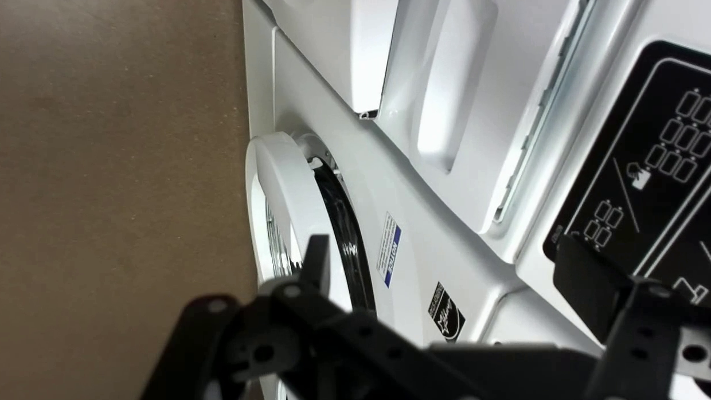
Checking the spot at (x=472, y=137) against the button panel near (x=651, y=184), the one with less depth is the button panel near (x=651, y=184).
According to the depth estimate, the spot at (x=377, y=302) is 430 mm from the camera.
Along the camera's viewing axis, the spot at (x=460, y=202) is 247 mm out.
